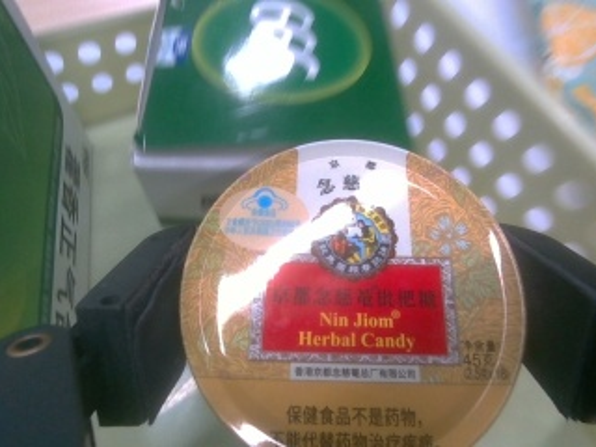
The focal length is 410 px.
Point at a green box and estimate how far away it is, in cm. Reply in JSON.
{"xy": [272, 79], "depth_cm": 11.4}
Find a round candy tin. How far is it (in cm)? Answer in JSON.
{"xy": [354, 321], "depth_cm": 7.0}
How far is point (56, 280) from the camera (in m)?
0.122
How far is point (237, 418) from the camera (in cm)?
6.7
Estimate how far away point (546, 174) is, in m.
0.128
